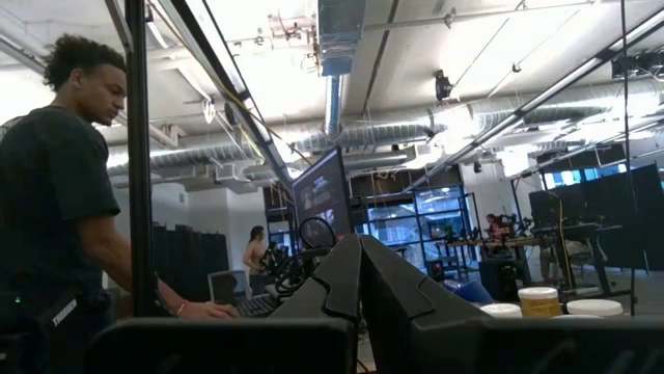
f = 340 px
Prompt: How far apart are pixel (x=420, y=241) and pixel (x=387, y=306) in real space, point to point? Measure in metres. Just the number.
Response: 4.34

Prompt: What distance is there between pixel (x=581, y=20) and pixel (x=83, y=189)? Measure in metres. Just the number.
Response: 3.31

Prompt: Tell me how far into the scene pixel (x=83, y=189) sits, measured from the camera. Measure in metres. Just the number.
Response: 0.68

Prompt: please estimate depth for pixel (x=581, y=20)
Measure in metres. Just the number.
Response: 2.54

